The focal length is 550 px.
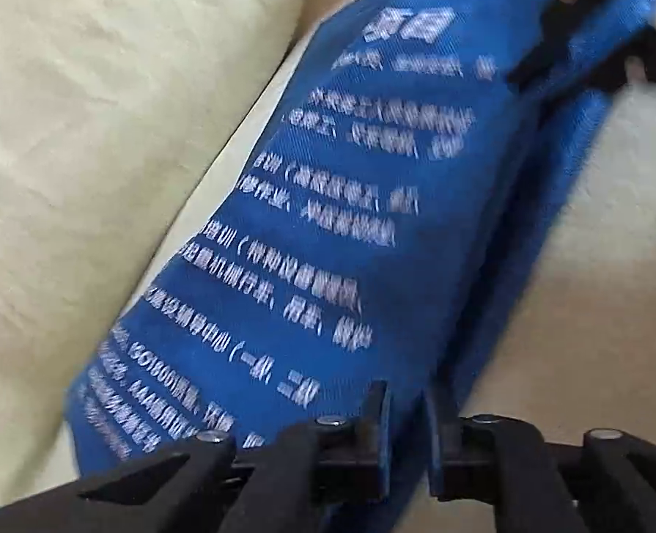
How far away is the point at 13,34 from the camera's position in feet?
1.544

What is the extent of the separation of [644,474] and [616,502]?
0.012 metres

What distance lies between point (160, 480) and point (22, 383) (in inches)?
19.02

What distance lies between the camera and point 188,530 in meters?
0.073

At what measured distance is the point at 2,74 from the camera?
46.4 centimetres

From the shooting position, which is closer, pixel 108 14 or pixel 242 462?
pixel 242 462

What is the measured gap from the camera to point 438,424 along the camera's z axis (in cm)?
11.1

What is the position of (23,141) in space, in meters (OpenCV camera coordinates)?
(-0.303, -0.121, 0.472)

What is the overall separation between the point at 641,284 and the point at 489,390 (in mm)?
62

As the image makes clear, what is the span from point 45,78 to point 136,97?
102 mm

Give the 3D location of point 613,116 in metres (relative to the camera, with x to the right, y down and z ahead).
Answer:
(0.111, -0.061, 0.191)

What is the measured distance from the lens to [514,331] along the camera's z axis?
0.178 meters

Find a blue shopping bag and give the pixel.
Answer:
[344,199]

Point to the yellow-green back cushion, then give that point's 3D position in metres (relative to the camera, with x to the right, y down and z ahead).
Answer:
(34, 119), at (-0.296, -0.144, 0.478)

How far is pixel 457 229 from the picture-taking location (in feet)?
0.601

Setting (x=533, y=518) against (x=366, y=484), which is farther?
(x=366, y=484)

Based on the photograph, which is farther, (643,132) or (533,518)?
(643,132)

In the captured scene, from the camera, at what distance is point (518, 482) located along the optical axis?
2.98 inches

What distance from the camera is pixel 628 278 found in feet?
0.508
